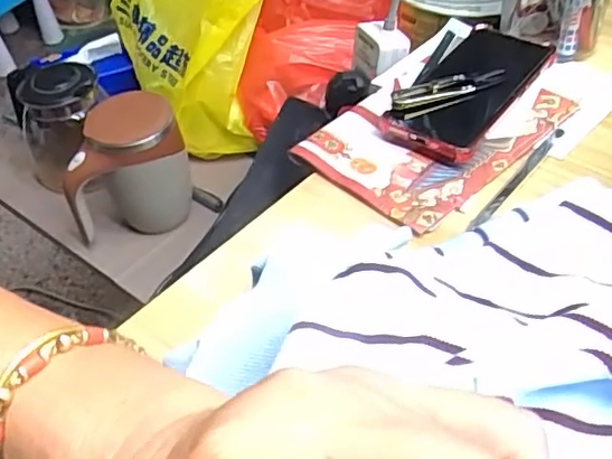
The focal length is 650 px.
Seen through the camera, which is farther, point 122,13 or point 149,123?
point 122,13

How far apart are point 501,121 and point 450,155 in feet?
0.192

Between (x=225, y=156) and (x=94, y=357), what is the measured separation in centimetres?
58.6

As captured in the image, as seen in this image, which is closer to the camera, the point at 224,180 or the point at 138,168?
the point at 138,168

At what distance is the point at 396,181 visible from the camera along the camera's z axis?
1.599 feet

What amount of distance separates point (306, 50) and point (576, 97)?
0.306 m

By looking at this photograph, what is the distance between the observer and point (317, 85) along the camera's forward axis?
2.463 ft

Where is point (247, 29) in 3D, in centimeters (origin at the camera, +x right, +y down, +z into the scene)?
(-6.4, -22.0, 71.7)

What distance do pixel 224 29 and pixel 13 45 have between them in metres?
1.691

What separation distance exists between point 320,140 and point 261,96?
26.4cm

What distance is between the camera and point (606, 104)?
0.537 meters

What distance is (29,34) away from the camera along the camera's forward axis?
208.5 cm

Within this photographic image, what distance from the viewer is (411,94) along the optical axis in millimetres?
526

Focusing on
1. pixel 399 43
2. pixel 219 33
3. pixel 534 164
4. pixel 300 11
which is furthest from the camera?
pixel 300 11

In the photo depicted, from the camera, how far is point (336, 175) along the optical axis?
489mm

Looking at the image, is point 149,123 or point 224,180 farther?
point 224,180

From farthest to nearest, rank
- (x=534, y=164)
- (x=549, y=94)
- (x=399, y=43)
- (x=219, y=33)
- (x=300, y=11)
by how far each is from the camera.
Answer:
(x=300, y=11) > (x=219, y=33) > (x=399, y=43) > (x=549, y=94) > (x=534, y=164)

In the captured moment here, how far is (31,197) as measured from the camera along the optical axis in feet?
2.523

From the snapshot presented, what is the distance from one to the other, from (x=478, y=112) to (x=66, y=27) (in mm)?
1868

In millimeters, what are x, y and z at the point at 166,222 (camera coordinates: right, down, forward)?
(-151, -8, 700)

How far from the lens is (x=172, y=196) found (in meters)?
0.665

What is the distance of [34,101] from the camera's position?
0.717 m

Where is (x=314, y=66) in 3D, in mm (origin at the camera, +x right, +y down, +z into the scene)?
(10, -183, 731)
